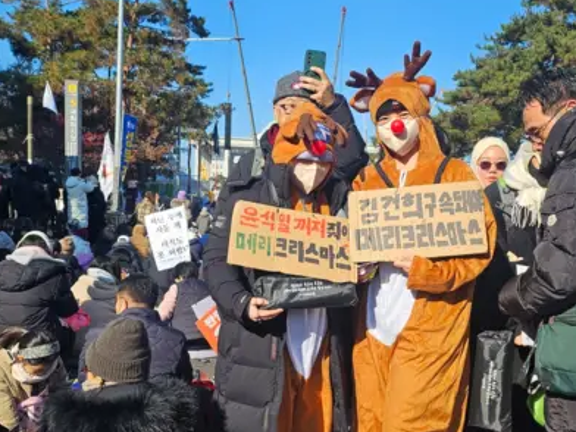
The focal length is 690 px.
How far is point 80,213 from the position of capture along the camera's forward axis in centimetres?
1393

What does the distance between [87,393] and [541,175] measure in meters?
1.97

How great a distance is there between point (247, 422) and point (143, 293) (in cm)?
198

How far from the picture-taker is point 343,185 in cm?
314

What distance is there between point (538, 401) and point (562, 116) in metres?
1.14

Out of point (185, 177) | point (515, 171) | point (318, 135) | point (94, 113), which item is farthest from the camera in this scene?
point (185, 177)

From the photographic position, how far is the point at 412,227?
278cm

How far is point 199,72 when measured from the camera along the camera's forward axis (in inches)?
1338

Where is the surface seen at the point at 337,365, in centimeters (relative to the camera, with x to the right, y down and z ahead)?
(22, 66, 301)

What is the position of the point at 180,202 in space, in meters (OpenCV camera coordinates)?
(-2.04, -0.26, 13.27)

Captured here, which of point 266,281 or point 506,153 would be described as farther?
point 506,153

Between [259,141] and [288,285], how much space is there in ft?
3.92

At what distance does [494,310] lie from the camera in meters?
3.19

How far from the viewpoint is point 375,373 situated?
297cm

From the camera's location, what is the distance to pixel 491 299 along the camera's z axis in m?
3.18

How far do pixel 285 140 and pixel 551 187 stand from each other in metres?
1.13

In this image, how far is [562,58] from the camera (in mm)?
30411

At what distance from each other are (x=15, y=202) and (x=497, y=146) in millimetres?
11136

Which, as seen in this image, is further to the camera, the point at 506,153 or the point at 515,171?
the point at 506,153

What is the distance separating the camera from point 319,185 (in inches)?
121

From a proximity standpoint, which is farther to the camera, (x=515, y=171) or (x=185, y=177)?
(x=185, y=177)

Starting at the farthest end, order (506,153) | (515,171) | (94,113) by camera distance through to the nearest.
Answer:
(94,113), (506,153), (515,171)

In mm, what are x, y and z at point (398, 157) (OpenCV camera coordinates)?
(491, -255, 3069)
